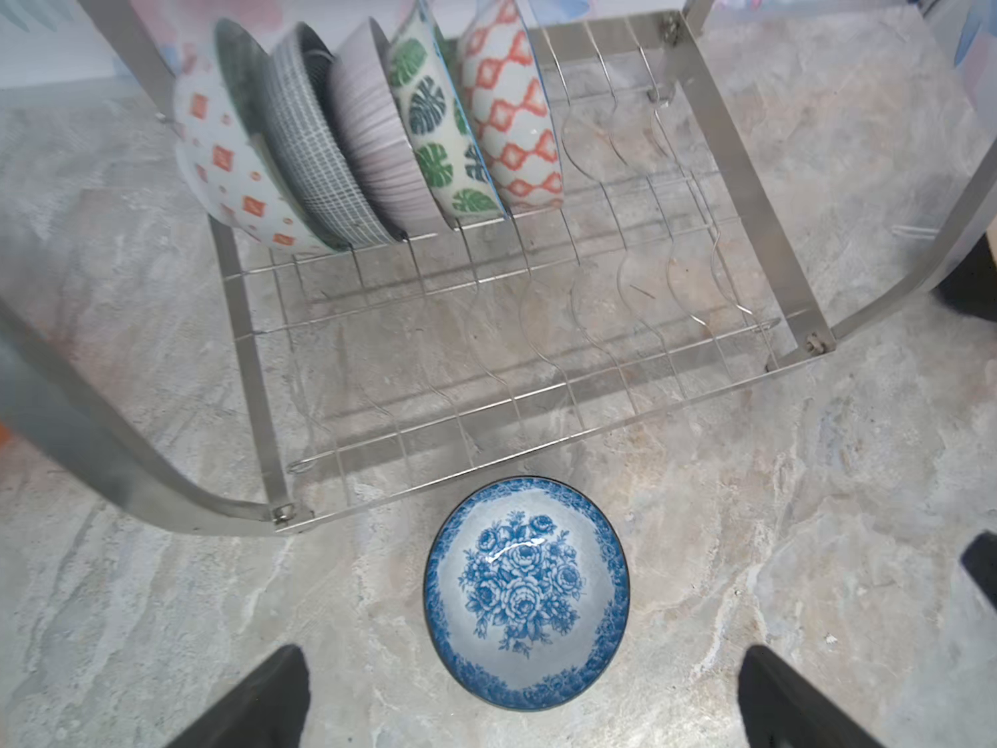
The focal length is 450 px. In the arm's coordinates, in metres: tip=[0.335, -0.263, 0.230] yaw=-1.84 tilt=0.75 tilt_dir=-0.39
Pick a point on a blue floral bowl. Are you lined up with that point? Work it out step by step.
Blue floral bowl: at (527, 566)
Where the gripper would land if lowered straight down: (488, 585)
Offset right in the picture ~ 0.026 m
Offset up in the picture ~ 0.011 m
Picture right, in the arm's axes = (cos(yaw), sin(yaw)) = (cos(-1.84), sin(-1.84)) = (-0.266, -0.964)
Picture up, in the arm's axes = (-sin(yaw), cos(yaw)) = (0.964, -0.266)
Move = offset right * picture right + offset up * picture up = 0.026 * (-0.266, -0.964) + 0.011 * (0.964, -0.266) = (0.004, -0.028) m
Goal = tip + move = (0.335, -0.263) + (0.004, -0.028) = (0.339, -0.291) m
Distance to move = sqrt(0.004**2 + (-0.028)**2) = 0.028 m
Lined up (within 0.02 m)? 0.028 >= 0.02, so no
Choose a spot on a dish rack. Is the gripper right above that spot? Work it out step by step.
Dish rack: at (429, 357)
Where the gripper would land if lowered straight down: (488, 585)
Offset right in the picture ~ -0.047 m
Offset up in the picture ~ 0.151 m
Picture right, in the arm's axes = (cos(yaw), sin(yaw)) = (cos(-1.84), sin(-1.84)) = (-0.266, -0.964)
Picture up, in the arm's axes = (-sin(yaw), cos(yaw)) = (0.964, -0.266)
Move = offset right * picture right + offset up * picture up = -0.047 * (-0.266, -0.964) + 0.151 * (0.964, -0.266) = (0.158, 0.005) m
Goal = tip + move = (0.335, -0.263) + (0.158, 0.005) = (0.493, -0.258) m
Distance to move = sqrt(0.158**2 + 0.005**2) = 0.158 m
Lined up (within 0.02 m)? 0.158 >= 0.02, so no
